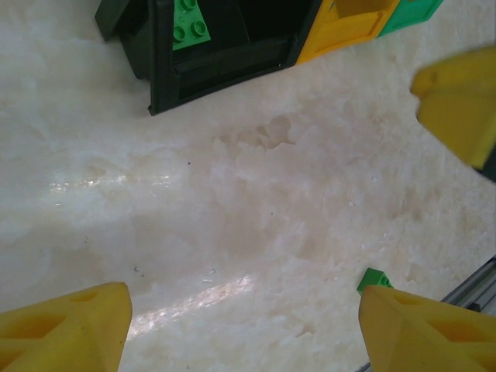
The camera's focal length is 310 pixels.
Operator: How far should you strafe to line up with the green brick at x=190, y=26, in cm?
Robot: It comes to 3.5 centimeters to the left.
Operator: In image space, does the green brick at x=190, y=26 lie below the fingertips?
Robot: No.
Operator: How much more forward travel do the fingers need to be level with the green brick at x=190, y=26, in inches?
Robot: Something like 5.7 inches.
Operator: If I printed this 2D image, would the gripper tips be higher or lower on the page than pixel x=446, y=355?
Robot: In the 2D image, the gripper tips appear higher than pixel x=446, y=355.
